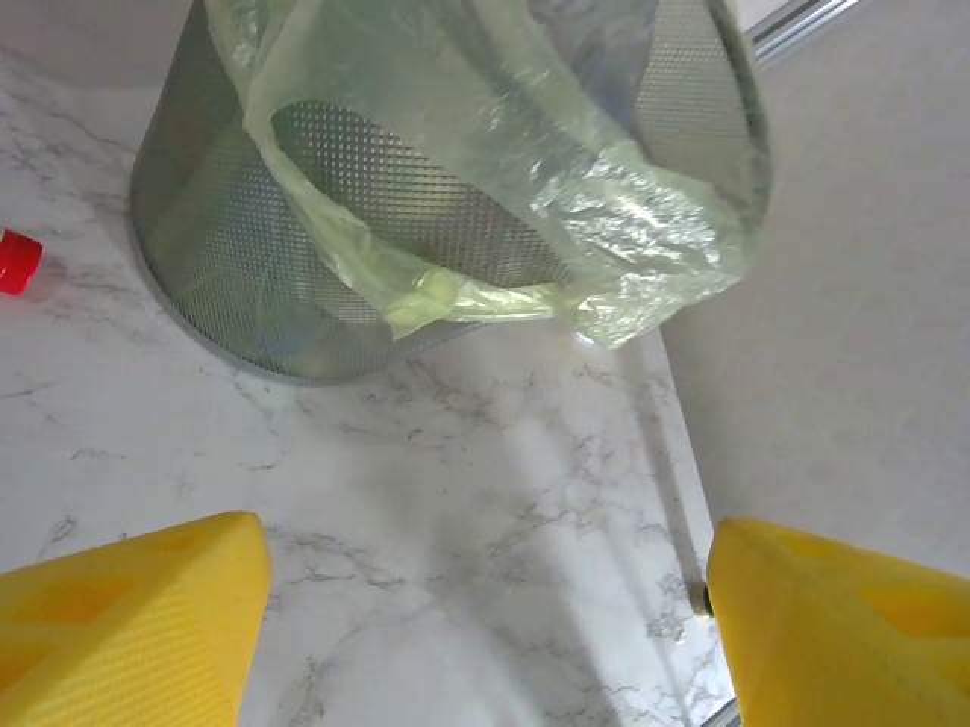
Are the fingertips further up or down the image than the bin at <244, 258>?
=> Down.
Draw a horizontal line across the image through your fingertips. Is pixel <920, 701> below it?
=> Yes.
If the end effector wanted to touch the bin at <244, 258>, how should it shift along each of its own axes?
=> 0.121m left, 0.026m down, 0.205m forward.
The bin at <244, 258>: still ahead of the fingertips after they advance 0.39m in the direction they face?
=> No.
